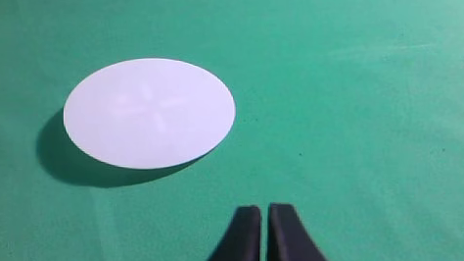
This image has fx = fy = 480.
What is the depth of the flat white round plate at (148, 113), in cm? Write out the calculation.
Real span ≈ 11.8 cm
Opposite edges: (64, 113), (235, 113)
Span in the image = 235 - 64 = 171 px
Depth = focal length × real span / span in the image = 480 × 11.8 / 171 = 33.1 cm
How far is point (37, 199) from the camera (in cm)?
29.4
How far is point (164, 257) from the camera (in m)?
0.26
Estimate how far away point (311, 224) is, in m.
0.27
